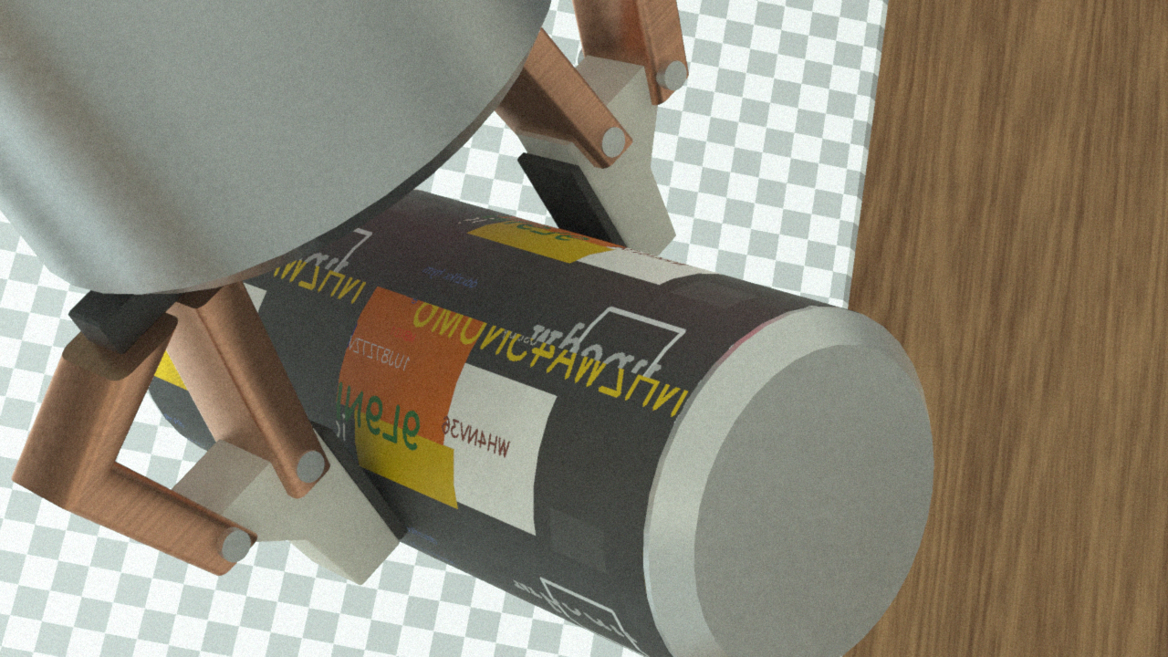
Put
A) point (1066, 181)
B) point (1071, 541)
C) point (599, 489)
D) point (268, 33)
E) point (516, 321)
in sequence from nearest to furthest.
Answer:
point (268, 33) < point (599, 489) < point (516, 321) < point (1071, 541) < point (1066, 181)

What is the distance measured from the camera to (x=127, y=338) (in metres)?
0.30

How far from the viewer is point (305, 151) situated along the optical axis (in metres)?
0.27

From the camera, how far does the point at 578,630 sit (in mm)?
637

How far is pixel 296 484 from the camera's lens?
0.31 meters

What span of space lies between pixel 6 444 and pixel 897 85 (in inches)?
37.91

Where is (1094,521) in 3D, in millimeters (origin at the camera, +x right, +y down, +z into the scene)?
(314, 119, 1405)

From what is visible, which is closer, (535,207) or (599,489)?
(599,489)

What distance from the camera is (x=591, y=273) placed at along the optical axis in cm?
31.5

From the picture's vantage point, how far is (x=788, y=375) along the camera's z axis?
0.29 meters

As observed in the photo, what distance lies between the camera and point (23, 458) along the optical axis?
303 millimetres

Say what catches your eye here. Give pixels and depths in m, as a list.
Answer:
- can [609, 427]: 0.291 m

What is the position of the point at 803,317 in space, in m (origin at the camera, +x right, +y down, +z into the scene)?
(0.028, -0.001, 0.293)

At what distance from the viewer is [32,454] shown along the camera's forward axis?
0.991 feet

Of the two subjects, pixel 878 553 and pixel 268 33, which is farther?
pixel 878 553

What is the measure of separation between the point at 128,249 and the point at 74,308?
24mm

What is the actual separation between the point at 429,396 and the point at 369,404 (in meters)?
0.01

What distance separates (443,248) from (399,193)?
0.174 feet
